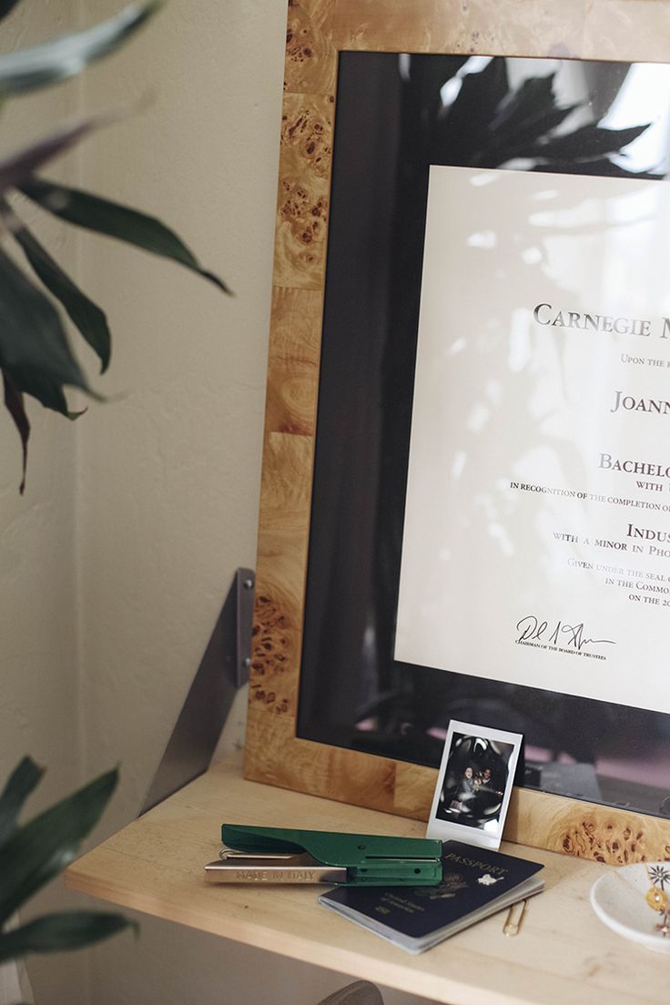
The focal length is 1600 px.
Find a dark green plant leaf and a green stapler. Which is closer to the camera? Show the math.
Dark green plant leaf: pixel (115, 222), depth ≈ 89.2 cm
Green stapler: pixel (323, 857), depth ≈ 110.5 cm
Comparison: 89.2 < 110.5
Closer: dark green plant leaf
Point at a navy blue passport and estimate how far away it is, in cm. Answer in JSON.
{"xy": [443, 901], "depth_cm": 108.1}
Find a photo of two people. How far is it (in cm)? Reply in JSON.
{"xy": [474, 781], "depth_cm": 116.6}
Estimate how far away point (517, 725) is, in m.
1.168
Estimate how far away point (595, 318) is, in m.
1.108
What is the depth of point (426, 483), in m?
1.171
